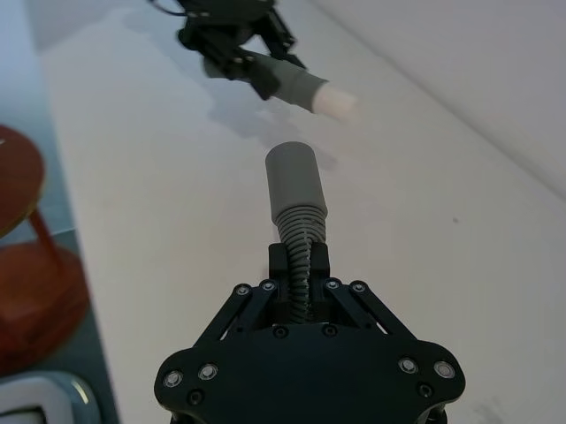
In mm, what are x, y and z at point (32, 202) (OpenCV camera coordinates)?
(-529, -19, 720)

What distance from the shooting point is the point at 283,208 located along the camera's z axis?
17.3 centimetres

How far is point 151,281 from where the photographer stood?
270 millimetres

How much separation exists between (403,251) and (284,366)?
0.744 ft

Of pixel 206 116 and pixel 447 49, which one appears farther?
pixel 447 49

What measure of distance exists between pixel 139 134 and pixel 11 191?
1.816 ft

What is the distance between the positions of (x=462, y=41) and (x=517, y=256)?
34.3 centimetres

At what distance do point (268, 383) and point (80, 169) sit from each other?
0.316 metres

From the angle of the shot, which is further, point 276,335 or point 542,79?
point 542,79

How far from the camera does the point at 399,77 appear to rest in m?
0.535

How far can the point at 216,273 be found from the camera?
0.276 m

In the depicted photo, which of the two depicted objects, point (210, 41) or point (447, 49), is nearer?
point (210, 41)

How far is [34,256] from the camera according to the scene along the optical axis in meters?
1.229

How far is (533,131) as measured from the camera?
445 mm

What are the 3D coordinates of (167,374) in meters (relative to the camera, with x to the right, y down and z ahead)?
(-0.036, 0.050, 0.105)

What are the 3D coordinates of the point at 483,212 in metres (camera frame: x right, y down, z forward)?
(0.195, 0.001, 0.340)

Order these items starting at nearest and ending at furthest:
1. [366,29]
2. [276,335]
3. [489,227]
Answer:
[276,335]
[489,227]
[366,29]

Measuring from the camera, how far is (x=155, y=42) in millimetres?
476

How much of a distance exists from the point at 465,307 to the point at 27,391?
2.569ft

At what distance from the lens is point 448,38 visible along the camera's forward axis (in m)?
0.509

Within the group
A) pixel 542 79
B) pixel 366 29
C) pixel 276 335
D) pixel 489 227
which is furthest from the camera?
pixel 366 29

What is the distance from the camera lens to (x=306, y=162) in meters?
0.183
